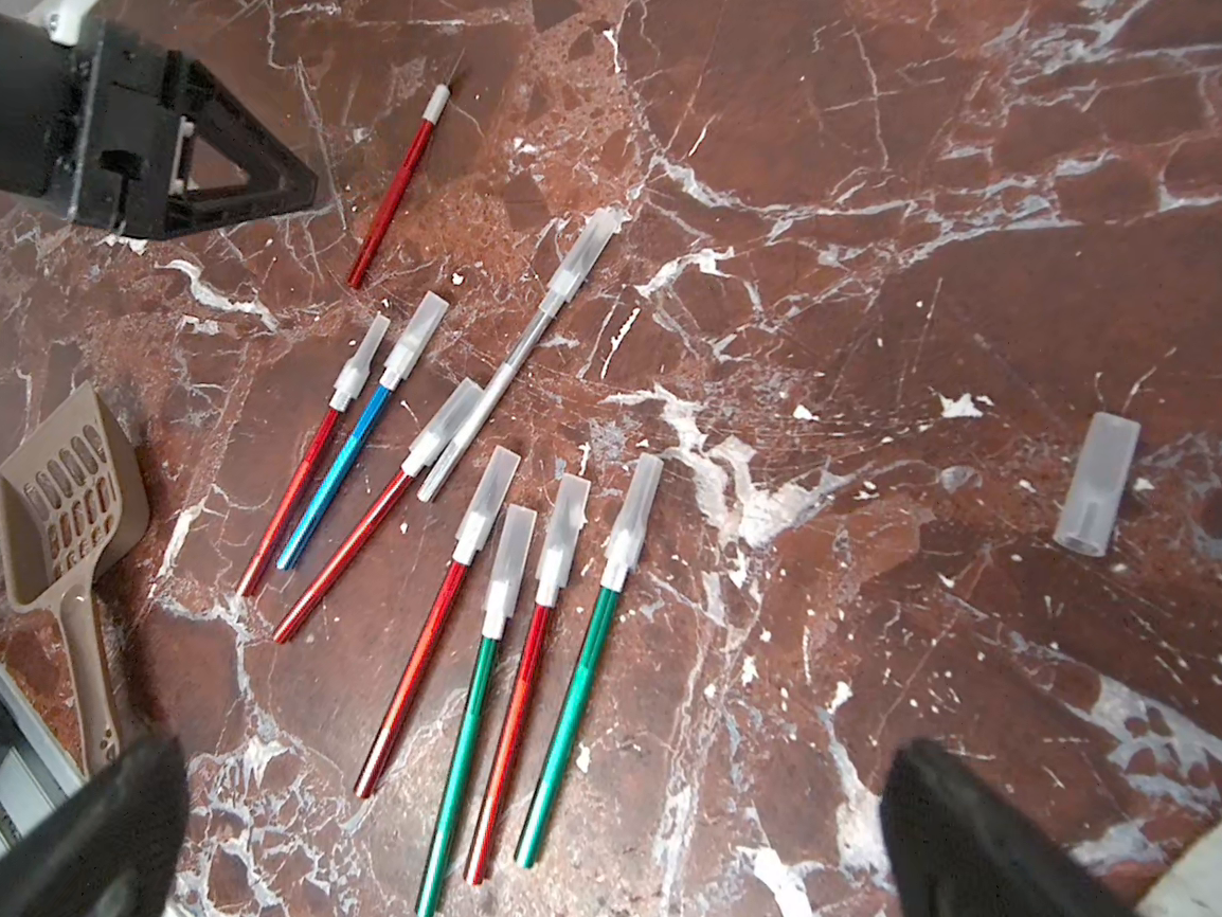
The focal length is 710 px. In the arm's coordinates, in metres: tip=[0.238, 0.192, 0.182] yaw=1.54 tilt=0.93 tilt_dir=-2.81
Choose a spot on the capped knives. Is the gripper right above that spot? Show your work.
Capped knives: pixel (580, 694)
Spot straight below the gripper: (751, 711)
Offset right in the image ≈ -0.059 m
Offset up in the image ≈ 0.004 m
Image right, in the arm's axes = (cos(yaw), sin(yaw)) = (cos(1.54), sin(1.54)) = (0.031, 1.000)
Image up, in the arm's axes = (-sin(yaw), cos(yaw)) = (-1.000, 0.031)
Move = offset right × image right + offset up × image up = -0.059 × (0.031, 1.000) + 0.004 × (-1.000, 0.031) = (-0.006, -0.059) m
Target = tip + move = (0.238, 0.192) + (-0.006, -0.059) = (0.232, 0.133) m
Distance to move = √((-0.006)² + (-0.059)²) = 0.059 m
Lined up (within 0.02 m)? 0.059 ≥ 0.02, so no
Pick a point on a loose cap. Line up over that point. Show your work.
Loose cap: pixel (1096, 496)
Spot straight below the gripper: (751, 711)
Offset right in the image ≈ 0.108 m
Offset up in the image ≈ 0.057 m
Image right, in the arm's axes = (cos(yaw), sin(yaw)) = (cos(1.54), sin(1.54)) = (0.031, 1.000)
Image up, in the arm's axes = (-sin(yaw), cos(yaw)) = (-1.000, 0.031)
Move = offset right × image right + offset up × image up = 0.108 × (0.031, 1.000) + 0.057 × (-1.000, 0.031) = (-0.054, 0.110) m
Target = tip + move = (0.238, 0.192) + (-0.054, 0.110) = (0.184, 0.302) m
Distance to move = √((-0.054)² + 0.110²) = 0.123 m
Lined up to begin with (within 0.02 m)? 0.123 ≥ 0.02, so no
